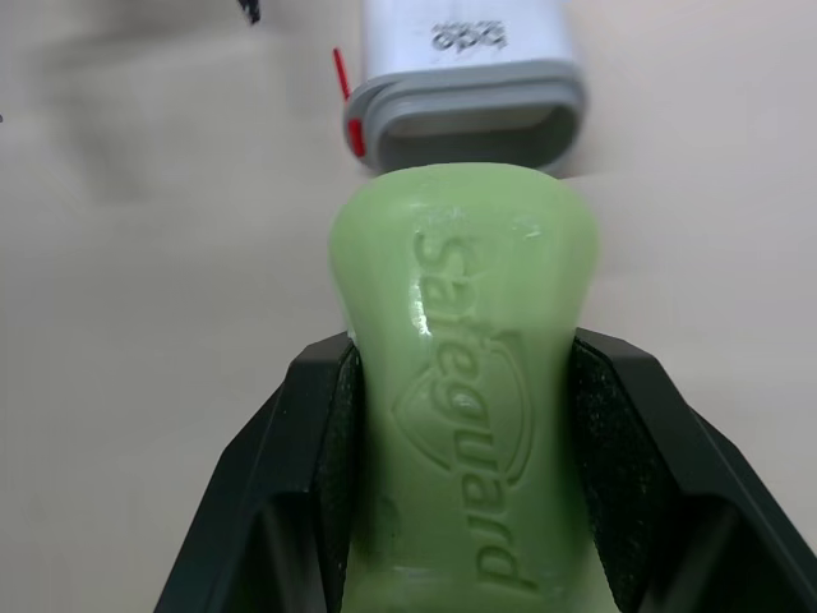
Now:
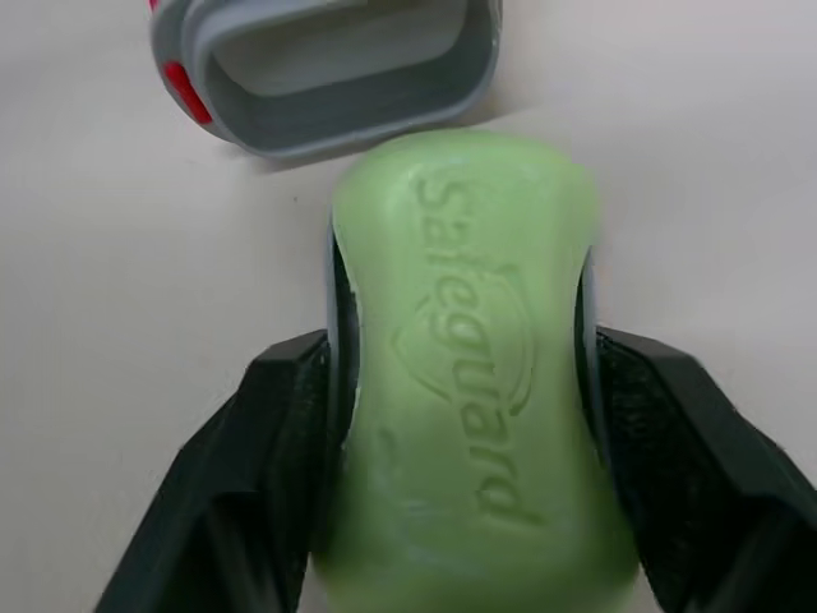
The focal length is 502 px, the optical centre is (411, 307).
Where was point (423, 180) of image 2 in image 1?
moved
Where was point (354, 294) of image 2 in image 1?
moved
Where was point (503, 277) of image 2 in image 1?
moved
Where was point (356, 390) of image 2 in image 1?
moved
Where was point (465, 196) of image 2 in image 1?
moved
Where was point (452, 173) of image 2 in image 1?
moved
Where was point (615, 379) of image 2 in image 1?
on the gripper
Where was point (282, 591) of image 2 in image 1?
on the gripper
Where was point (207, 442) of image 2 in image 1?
on the gripper
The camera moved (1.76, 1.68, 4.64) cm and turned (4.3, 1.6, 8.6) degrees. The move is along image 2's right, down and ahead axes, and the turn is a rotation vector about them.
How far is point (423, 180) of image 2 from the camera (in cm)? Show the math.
Same point in image 1: it moved, so can't triangulate
Depth by eye ≈ 8.4 cm
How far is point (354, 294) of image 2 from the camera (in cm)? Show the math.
Same point in image 1: it moved, so can't triangulate
Depth by eye ≈ 8.7 cm
